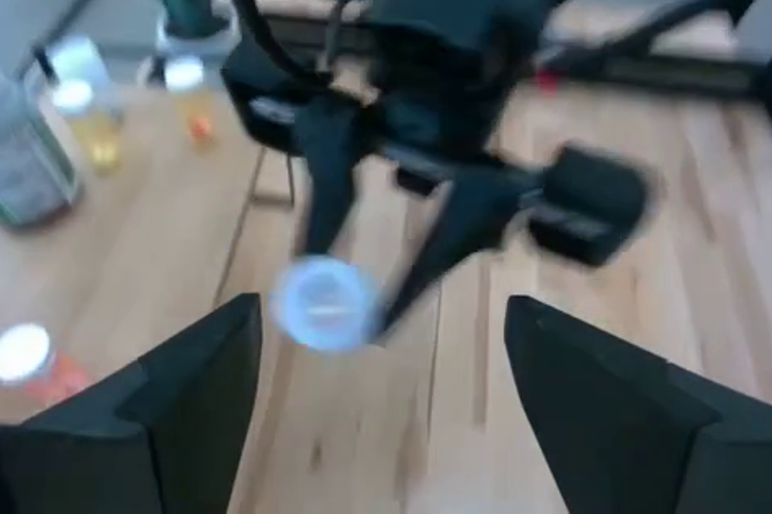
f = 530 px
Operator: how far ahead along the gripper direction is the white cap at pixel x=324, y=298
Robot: approximately 0.065 metres
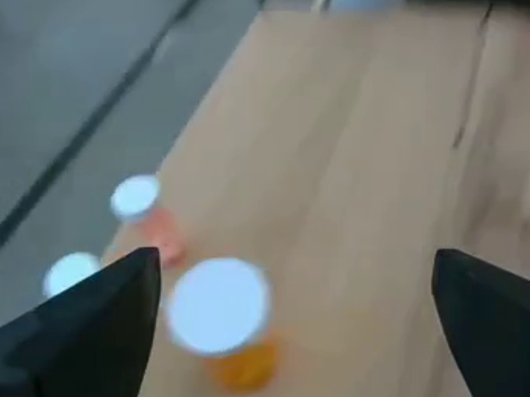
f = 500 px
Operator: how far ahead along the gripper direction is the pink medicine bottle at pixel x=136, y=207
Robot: approximately 0.145 metres
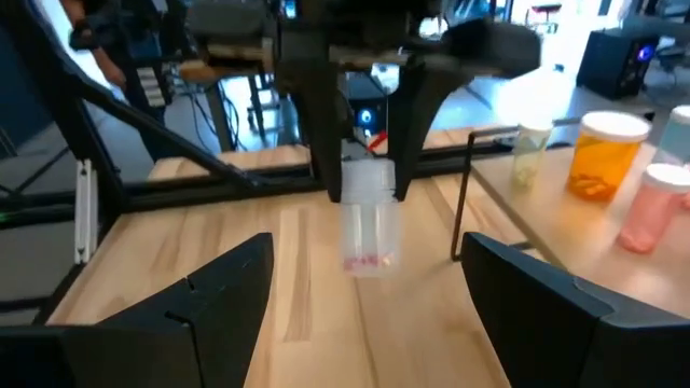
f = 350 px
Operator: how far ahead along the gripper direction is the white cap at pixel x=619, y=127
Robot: approximately 0.171 metres
